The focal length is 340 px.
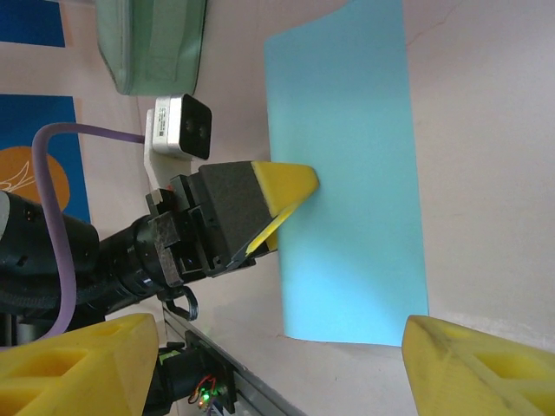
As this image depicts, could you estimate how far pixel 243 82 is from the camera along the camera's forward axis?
0.327 m

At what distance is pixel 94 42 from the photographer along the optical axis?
0.779 meters

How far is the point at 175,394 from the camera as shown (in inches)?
18.99

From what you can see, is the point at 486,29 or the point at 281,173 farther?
the point at 281,173

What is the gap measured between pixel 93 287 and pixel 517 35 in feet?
0.911

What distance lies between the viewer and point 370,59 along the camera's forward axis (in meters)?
0.193

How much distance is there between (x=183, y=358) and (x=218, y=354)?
0.060 metres

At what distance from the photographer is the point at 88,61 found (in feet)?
2.528

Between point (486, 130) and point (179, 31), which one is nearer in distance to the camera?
point (486, 130)

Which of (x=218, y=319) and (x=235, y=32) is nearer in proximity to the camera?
(x=235, y=32)

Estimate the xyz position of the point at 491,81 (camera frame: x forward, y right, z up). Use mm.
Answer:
(141, 90, 53)

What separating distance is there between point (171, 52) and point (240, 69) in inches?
4.47

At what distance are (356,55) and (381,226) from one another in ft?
0.335

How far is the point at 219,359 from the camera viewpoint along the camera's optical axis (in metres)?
0.475

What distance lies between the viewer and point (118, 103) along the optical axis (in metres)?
0.794

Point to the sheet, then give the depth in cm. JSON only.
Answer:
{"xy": [347, 156], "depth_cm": 21.1}

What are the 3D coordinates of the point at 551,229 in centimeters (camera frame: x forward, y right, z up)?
(12.9, 10.6, -0.8)

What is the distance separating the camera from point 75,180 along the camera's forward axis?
73.8 centimetres
